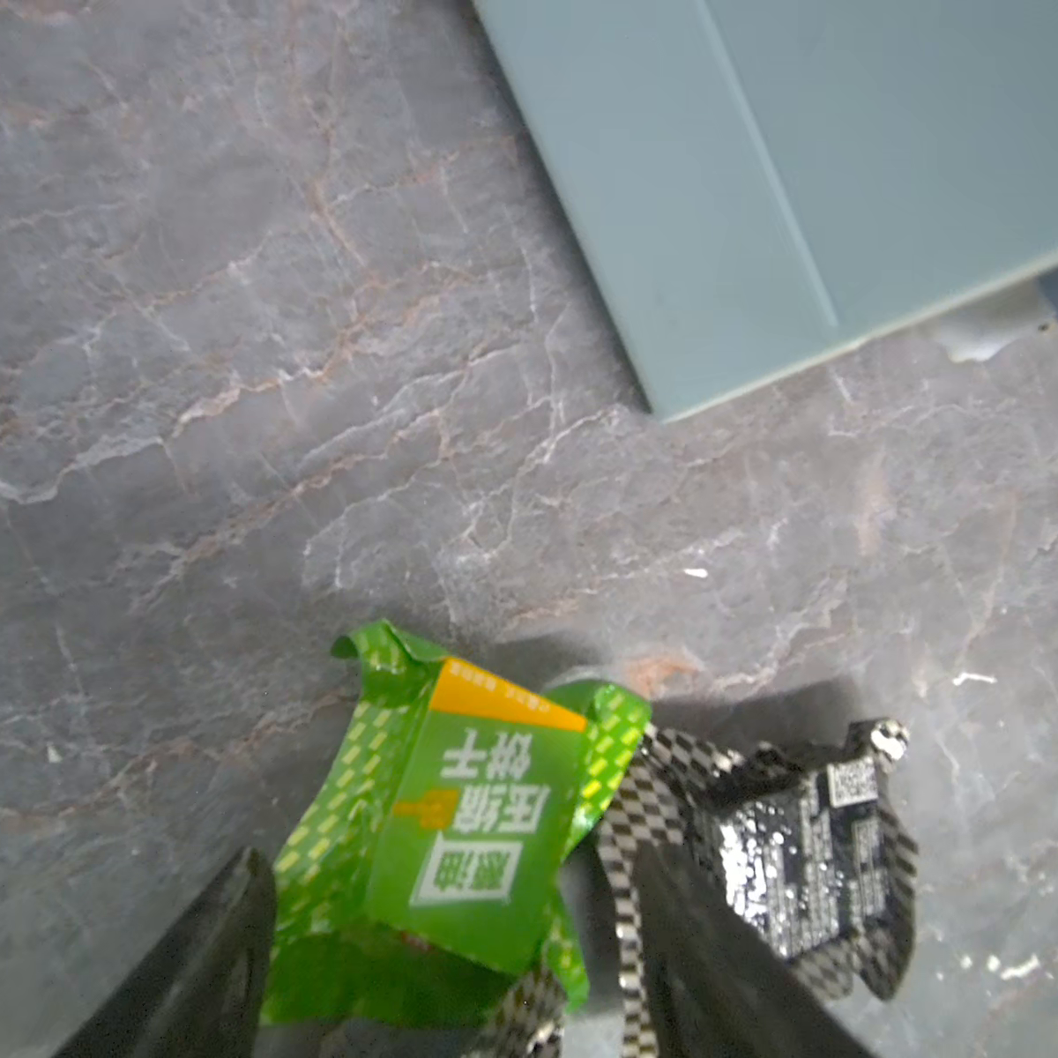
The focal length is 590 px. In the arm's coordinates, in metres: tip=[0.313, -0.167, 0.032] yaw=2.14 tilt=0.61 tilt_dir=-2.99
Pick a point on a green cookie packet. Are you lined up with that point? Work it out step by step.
Green cookie packet: at (473, 780)
Spot straight below the gripper: (448, 860)
Error right in the picture ≈ 0.005 m
Error up in the picture ≈ 0.011 m
Picture right, in the arm's axes = (cos(yaw), sin(yaw)) = (cos(2.14), sin(2.14)) = (-0.539, 0.842)
Picture up, in the arm's axes = (-sin(yaw), cos(yaw)) = (-0.842, -0.539)
Move = error right · picture right + error up · picture up = 0.005 · (-0.539, 0.842) + 0.011 · (-0.842, -0.539) = (-0.012, -0.002) m
New position = tip + move = (0.313, -0.167) + (-0.012, -0.002) = (0.301, -0.169) m
Length of the move = √((-0.012)² + (-0.002)²) = 0.012 m
Lined up (within 0.02 m)? 0.012 < 0.02, so yes
